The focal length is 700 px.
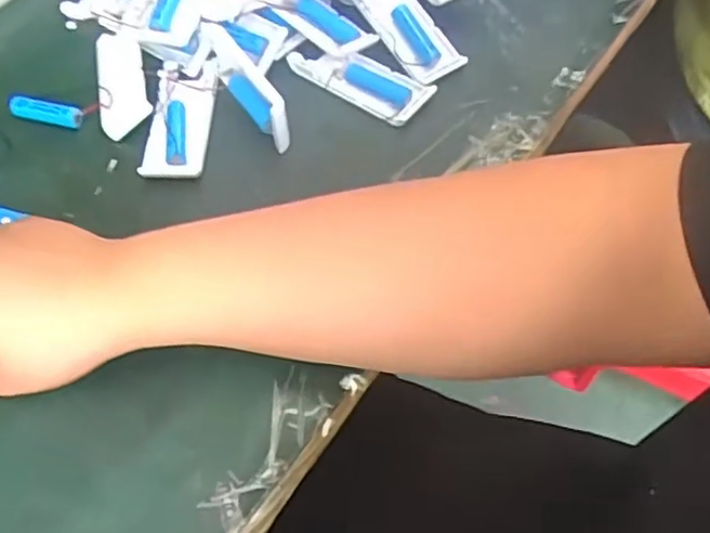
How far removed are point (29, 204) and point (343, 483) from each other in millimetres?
326

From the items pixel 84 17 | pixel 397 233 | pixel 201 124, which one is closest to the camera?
pixel 397 233

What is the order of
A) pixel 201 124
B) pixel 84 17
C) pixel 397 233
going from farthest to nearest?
pixel 84 17
pixel 201 124
pixel 397 233

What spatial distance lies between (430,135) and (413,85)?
0.044 meters

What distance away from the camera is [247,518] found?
34.6 centimetres

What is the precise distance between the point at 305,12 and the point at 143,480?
0.333 m

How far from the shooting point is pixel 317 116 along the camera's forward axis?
485 millimetres

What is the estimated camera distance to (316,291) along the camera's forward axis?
0.349m

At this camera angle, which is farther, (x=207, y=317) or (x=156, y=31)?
(x=156, y=31)

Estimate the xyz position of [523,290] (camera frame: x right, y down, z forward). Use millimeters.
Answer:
(79, 12, 339)

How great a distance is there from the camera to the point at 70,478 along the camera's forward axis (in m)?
0.355

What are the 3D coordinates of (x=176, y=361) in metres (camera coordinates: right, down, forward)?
(-0.094, 0.050, 0.366)

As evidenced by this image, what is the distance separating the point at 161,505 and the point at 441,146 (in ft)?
0.909

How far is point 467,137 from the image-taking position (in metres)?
0.473

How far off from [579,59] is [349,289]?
29.1 cm

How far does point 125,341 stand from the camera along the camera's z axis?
1.164 ft

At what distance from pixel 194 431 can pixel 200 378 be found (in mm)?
28

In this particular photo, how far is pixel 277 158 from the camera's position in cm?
46.7

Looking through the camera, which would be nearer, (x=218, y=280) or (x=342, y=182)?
(x=218, y=280)

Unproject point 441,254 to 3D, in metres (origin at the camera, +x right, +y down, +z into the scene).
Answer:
(0.041, -0.006, 0.338)

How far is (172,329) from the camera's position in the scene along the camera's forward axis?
35.7cm

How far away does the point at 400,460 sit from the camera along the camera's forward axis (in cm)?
57.2

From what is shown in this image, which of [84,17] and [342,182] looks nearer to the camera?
[342,182]
